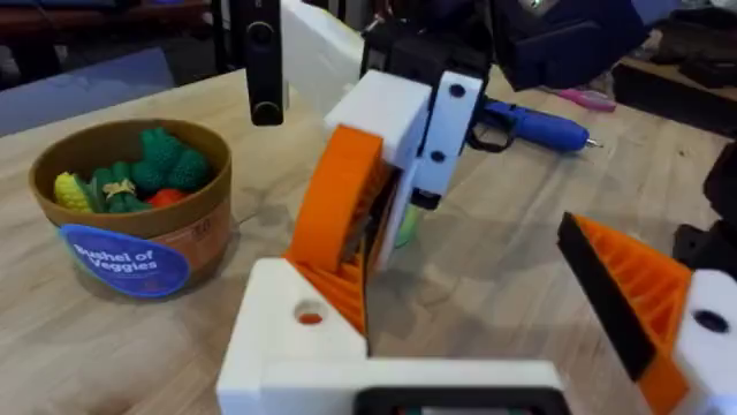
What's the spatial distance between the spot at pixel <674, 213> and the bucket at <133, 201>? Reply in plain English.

Close to 61.4 centimetres.

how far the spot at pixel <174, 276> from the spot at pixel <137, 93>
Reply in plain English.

I'd say 142.8 centimetres.

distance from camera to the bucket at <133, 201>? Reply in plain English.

Somewhere near 31.5 centimetres.

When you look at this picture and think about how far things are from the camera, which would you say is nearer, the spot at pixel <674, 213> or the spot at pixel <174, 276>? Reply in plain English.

Looks like the spot at pixel <174, 276>.

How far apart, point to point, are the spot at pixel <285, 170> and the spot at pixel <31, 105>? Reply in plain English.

It comes to 117.2 centimetres.

